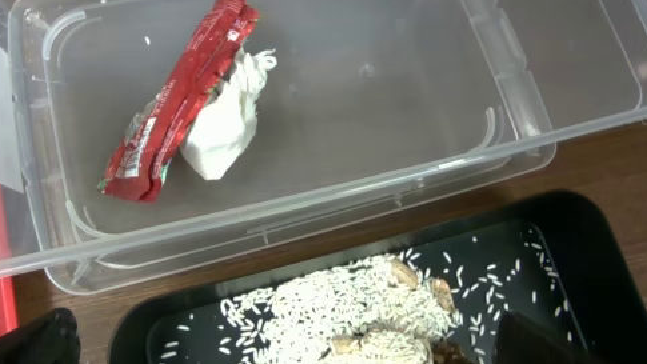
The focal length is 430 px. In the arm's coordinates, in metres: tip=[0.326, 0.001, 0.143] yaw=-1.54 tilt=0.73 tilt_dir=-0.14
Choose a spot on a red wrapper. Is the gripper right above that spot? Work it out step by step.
Red wrapper: at (134, 178)
Going straight down, the gripper lands at: (245, 313)
Offset right in the image ≈ -0.058 m
Offset up in the image ≈ 0.063 m
Image right, in the arm's axes = (cos(yaw), sin(yaw)) = (cos(-1.54), sin(-1.54)) = (0.031, -1.000)
Image up, in the arm's axes = (-sin(yaw), cos(yaw)) = (1.000, 0.031)
Move = offset right × image right + offset up × image up = -0.058 × (0.031, -1.000) + 0.063 × (1.000, 0.031) = (0.061, 0.060) m
Goal = tip + move = (0.326, 0.001) + (0.061, 0.060) = (0.387, 0.061) m
Distance to move = √(0.061² + 0.060²) = 0.086 m
Lined up (within 0.02 m)? 0.086 ≥ 0.02, so no
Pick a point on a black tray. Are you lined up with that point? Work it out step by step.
Black tray: at (551, 227)
Going straight down, the gripper lands at: (245, 313)
Offset right in the image ≈ 0.184 m
Offset up in the image ≈ 0.050 m
Image right, in the arm's axes = (cos(yaw), sin(yaw)) = (cos(-1.54), sin(-1.54)) = (0.031, -1.000)
Image up, in the arm's axes = (-sin(yaw), cos(yaw)) = (1.000, 0.031)
Move = offset right × image right + offset up × image up = 0.184 × (0.031, -1.000) + 0.050 × (1.000, 0.031) = (0.056, -0.182) m
Goal = tip + move = (0.326, 0.001) + (0.056, -0.182) = (0.382, -0.181) m
Distance to move = √(0.056² + (-0.182)²) = 0.190 m
Lined up (within 0.02 m)? 0.190 ≥ 0.02, so no
